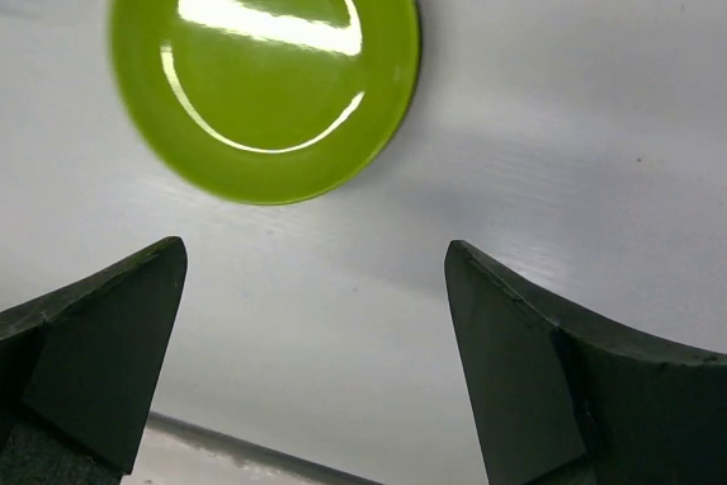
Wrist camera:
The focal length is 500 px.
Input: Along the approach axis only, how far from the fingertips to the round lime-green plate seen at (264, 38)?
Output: 0.14 metres
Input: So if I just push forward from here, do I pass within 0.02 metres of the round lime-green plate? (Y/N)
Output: N
